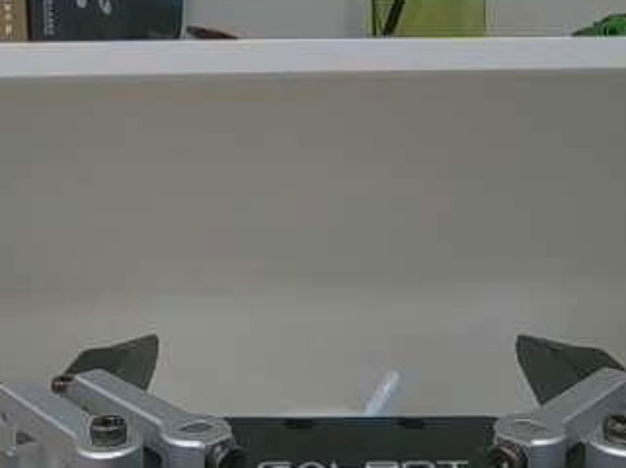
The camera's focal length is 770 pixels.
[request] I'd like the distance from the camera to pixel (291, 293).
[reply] It's 0.685 metres away.
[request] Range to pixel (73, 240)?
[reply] The depth is 0.656 metres.
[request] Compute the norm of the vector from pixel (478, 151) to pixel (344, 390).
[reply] Straight line: 0.246 metres.
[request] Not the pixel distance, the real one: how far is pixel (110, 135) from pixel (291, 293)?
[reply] Approximately 0.208 metres.
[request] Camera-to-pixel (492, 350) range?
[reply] Pixel (492, 350) sits about 0.715 metres away.
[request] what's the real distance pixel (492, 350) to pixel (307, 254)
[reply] Approximately 0.194 metres.
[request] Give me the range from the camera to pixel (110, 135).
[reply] Roughly 0.642 metres from the viewpoint.
